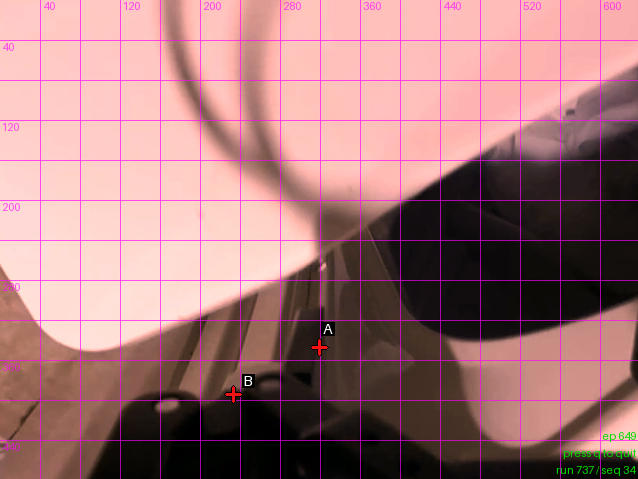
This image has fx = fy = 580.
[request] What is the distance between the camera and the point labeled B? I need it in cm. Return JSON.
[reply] {"answer_cm": 12.2}
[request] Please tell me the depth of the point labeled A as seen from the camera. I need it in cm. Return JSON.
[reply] {"answer_cm": 13.7}
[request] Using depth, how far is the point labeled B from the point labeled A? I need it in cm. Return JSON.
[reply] {"answer_cm": 2.4}
